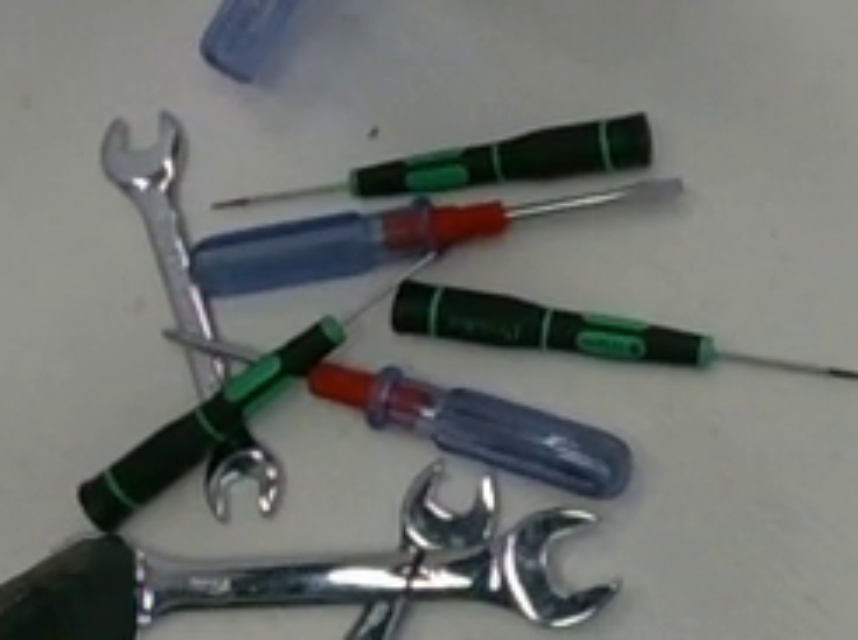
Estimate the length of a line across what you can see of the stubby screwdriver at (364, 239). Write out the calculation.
Real size ≈ 15.7 cm
Opposite edges: (193, 272), (679, 181)
Apparent size = √((679 - 193)² + (272 - 181)²) = 494 px
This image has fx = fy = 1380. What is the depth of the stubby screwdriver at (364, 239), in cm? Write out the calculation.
Depth = focal length · real size / apparent size = 1380 · 15.7 / 494 = 43.9 cm
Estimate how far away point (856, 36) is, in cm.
43.7
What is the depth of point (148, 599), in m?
0.42
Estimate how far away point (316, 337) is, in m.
0.42
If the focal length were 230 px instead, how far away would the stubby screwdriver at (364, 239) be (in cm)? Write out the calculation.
Depth = focal length · real size / apparent size = 230 · 15.7 / 494 = 7.3 cm
